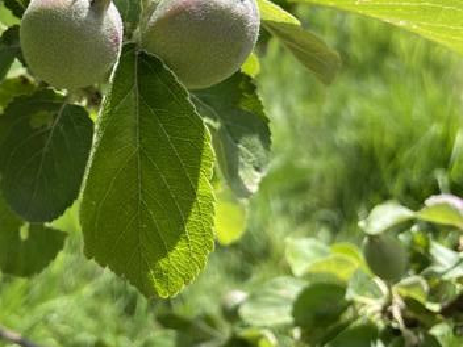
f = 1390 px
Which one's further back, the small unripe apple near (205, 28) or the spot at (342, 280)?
The spot at (342, 280).
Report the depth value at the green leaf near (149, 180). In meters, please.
0.373 meters.
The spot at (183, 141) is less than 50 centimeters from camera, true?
Yes.
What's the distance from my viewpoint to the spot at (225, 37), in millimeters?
365 millimeters.
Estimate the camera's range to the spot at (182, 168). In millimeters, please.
371 millimeters.
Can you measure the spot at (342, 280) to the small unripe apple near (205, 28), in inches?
6.9 inches.
